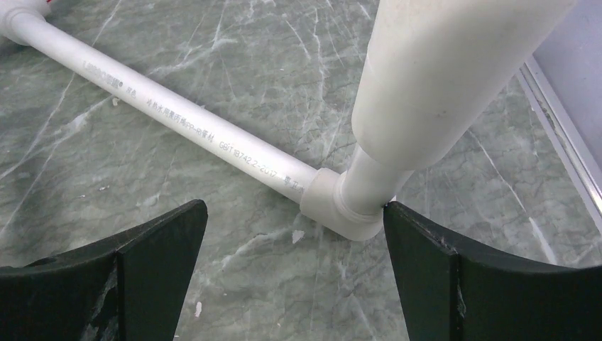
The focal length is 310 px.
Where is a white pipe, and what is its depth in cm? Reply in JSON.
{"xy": [239, 148], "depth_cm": 20.2}
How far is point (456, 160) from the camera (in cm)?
22.4
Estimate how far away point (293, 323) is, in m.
0.181
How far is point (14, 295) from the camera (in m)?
0.053
